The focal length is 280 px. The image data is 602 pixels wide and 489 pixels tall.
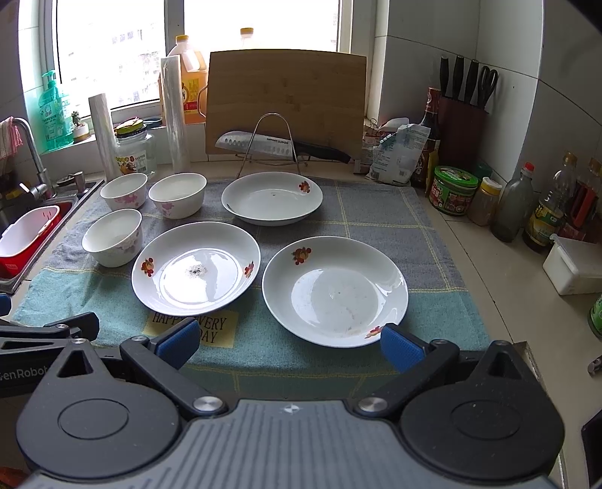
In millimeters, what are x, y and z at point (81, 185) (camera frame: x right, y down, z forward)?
(-577, -197, 588)

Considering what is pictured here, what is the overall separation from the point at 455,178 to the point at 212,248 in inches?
19.42

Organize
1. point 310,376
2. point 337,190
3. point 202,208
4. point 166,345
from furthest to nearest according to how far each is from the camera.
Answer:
point 337,190, point 202,208, point 310,376, point 166,345

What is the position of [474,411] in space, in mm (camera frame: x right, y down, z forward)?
(40, 34, 45)

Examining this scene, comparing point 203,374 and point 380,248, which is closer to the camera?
point 203,374

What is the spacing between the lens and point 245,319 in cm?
32.9

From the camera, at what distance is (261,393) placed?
294 millimetres

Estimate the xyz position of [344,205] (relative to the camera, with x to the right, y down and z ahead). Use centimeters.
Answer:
(10.1, -9.9, 53.0)

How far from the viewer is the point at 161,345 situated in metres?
0.094

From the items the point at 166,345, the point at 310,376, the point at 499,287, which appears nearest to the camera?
the point at 166,345

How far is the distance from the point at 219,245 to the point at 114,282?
0.582ft

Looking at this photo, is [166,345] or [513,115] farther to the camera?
[513,115]

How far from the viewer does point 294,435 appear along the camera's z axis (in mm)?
45

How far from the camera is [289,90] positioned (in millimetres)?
535

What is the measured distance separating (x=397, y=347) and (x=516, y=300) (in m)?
0.416

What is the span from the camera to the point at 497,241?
1.546 feet

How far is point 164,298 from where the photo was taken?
340 mm

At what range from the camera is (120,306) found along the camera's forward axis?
334 mm

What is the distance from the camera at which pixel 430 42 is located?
46.6 cm

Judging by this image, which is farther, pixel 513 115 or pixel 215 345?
pixel 513 115

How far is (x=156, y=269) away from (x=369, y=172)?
508mm

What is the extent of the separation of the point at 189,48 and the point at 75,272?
58.0 cm

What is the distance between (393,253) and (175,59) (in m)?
0.601
